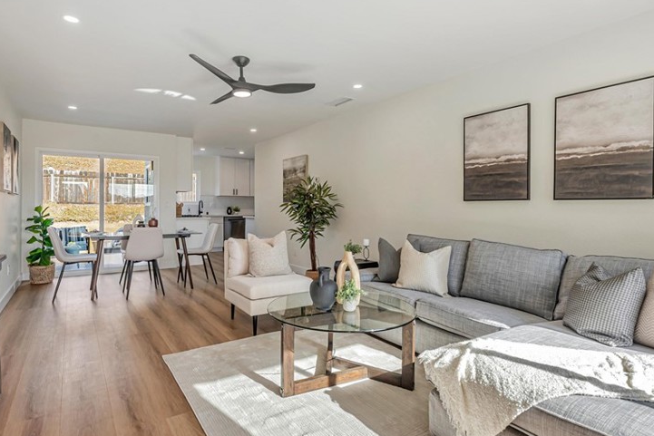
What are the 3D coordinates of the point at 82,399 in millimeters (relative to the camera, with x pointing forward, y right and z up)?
(2369, -1507, -1108)

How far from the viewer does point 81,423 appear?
211 centimetres

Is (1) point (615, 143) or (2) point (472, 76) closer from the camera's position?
(1) point (615, 143)

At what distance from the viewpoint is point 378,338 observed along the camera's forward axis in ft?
11.5

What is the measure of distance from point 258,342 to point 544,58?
341cm

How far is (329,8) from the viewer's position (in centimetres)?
259

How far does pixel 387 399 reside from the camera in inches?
95.7

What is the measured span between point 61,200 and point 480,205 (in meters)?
6.45

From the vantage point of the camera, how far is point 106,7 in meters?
2.50

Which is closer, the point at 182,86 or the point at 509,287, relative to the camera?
the point at 509,287

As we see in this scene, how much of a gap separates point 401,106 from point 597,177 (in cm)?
228

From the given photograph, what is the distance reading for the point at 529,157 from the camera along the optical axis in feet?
11.1

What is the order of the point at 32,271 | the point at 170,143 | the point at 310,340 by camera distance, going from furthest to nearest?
the point at 170,143
the point at 32,271
the point at 310,340

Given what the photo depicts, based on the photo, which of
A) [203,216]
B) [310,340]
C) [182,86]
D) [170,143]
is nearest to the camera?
[310,340]

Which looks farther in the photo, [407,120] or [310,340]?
[407,120]

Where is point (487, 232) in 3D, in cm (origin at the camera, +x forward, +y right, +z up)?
(376, 152, -13)

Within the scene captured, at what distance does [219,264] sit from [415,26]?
20.2 feet

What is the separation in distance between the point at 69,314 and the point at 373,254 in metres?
3.58

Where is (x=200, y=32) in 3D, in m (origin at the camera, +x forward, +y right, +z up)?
(2.88, -0.98, 1.43)

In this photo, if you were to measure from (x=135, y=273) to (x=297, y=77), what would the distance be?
467 centimetres

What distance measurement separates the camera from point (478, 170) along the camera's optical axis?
3771mm

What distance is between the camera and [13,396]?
2.37 m

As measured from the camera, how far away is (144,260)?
507 centimetres
